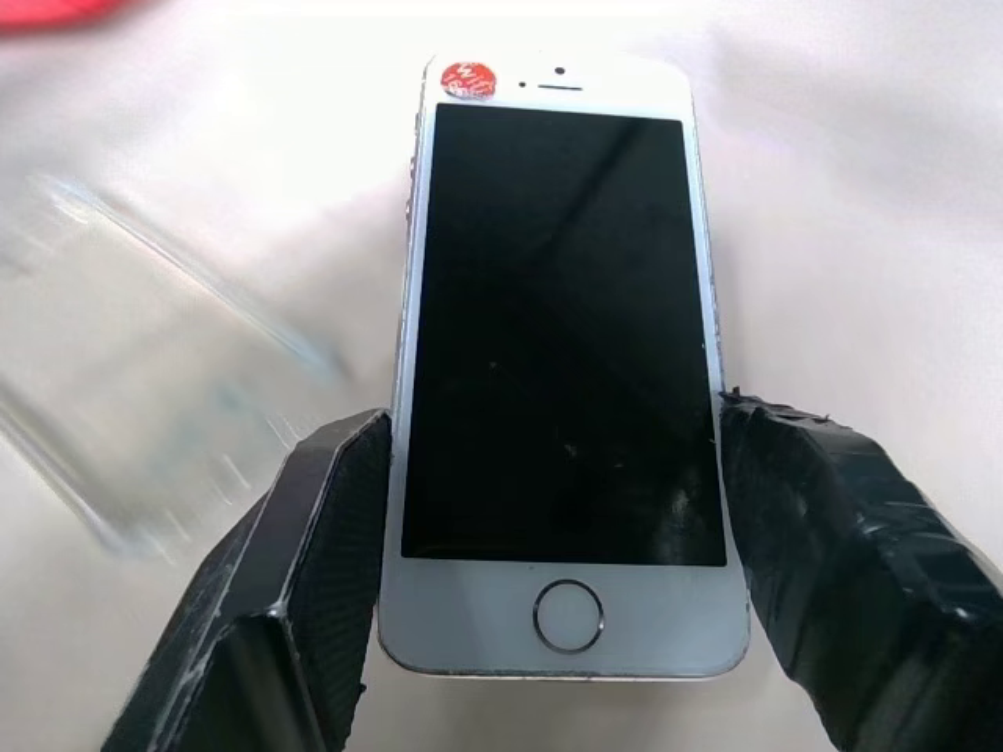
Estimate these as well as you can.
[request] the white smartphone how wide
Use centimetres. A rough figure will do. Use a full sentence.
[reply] Side to side, the width of the white smartphone is about 5 centimetres.
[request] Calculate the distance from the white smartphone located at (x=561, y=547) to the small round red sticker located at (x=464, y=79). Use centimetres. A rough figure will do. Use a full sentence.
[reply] The Euclidean distance from the white smartphone located at (x=561, y=547) to the small round red sticker located at (x=464, y=79) measures 10 centimetres.
